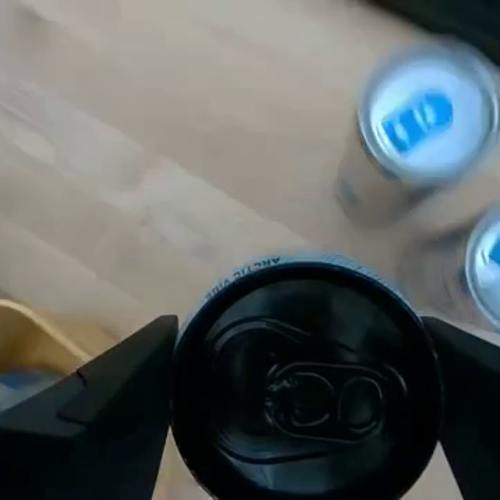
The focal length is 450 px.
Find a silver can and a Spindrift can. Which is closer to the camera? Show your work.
Silver can: at (432, 103), depth ≈ 16.3 cm
Spindrift can: at (305, 397), depth ≈ 8.9 cm
Depths: 8.9 < 16.3
Closer: Spindrift can
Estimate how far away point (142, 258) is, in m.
0.311
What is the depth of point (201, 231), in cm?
30.7
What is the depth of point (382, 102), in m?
0.168
